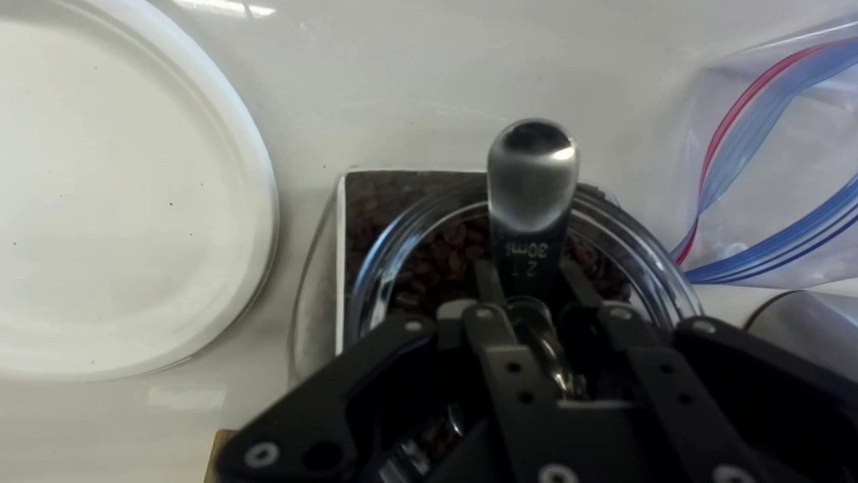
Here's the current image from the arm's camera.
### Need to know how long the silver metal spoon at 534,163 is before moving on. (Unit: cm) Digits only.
6

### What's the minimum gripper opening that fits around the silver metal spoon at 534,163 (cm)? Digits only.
3

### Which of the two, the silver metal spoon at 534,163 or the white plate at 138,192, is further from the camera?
white plate

